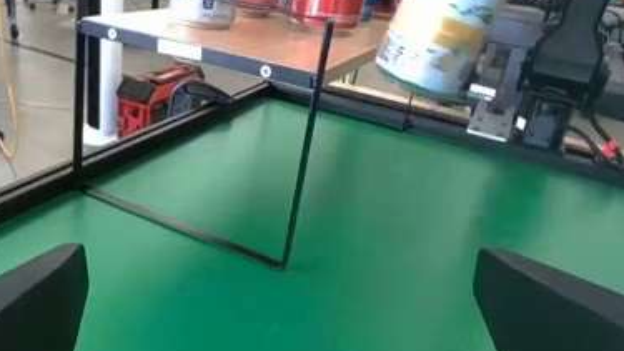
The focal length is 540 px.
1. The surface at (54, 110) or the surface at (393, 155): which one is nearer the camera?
The closer one is the surface at (393, 155).
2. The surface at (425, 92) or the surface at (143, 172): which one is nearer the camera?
The closer one is the surface at (425, 92).
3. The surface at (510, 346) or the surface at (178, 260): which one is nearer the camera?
The closer one is the surface at (510, 346).
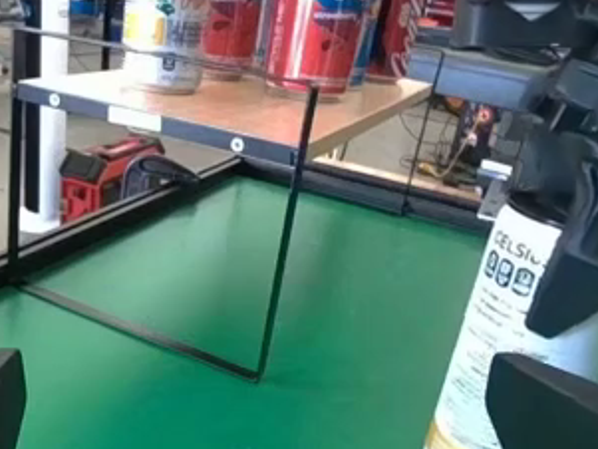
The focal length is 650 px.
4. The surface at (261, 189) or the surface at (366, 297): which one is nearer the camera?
The closer one is the surface at (366, 297).
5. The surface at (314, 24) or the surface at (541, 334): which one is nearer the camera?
The closer one is the surface at (541, 334).
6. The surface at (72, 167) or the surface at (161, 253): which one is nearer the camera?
The closer one is the surface at (161, 253).
